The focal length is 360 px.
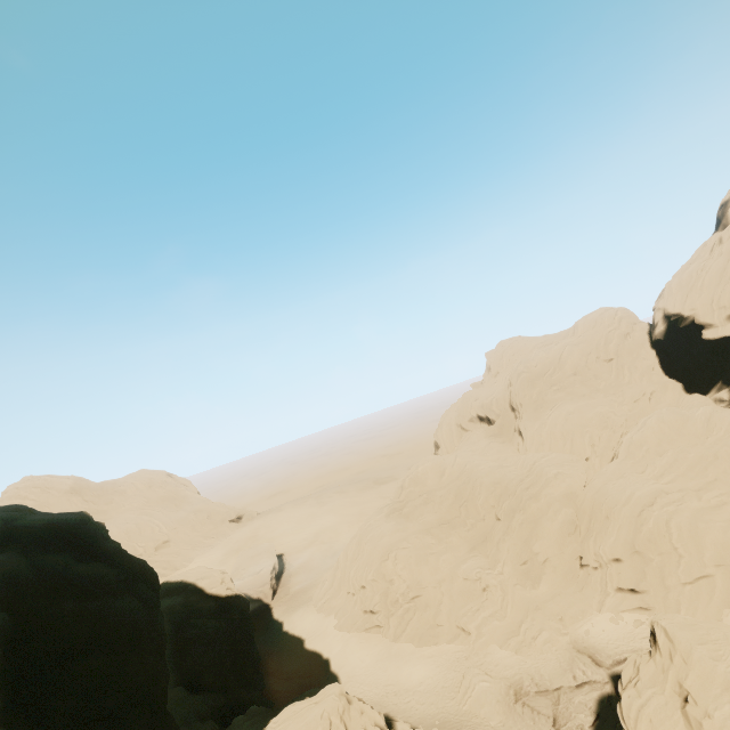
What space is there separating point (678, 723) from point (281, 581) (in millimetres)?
53964

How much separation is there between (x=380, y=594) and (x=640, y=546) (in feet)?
87.0

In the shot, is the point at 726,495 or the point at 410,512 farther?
the point at 410,512

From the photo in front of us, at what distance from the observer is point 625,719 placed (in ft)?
59.3

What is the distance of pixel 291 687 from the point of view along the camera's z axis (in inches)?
1494

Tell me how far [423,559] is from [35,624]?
33.3 m

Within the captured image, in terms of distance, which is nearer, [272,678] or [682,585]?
[682,585]

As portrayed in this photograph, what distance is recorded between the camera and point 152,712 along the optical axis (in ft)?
73.0

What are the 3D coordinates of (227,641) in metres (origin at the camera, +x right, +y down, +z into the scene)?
(-14.26, 28.70, 37.88)

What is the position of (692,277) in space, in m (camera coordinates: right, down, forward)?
(41.50, -11.04, 46.19)

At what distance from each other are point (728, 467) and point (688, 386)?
17.4 meters

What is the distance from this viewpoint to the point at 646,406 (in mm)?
49219

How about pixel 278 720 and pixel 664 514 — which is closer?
pixel 278 720

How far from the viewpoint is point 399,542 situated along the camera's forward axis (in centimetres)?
4275

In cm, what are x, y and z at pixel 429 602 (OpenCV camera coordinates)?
(706, 2604, 3997)

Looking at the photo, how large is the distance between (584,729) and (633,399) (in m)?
37.7

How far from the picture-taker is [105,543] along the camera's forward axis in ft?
95.9

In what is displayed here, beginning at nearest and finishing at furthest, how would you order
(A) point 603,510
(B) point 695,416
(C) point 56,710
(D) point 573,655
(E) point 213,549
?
(C) point 56,710 → (D) point 573,655 → (A) point 603,510 → (B) point 695,416 → (E) point 213,549

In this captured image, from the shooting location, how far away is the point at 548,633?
34.1 meters

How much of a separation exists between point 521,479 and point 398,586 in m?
19.0

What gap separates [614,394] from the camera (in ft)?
169

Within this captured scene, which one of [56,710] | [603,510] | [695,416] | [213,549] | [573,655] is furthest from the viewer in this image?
[213,549]

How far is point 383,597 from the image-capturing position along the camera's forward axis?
136ft
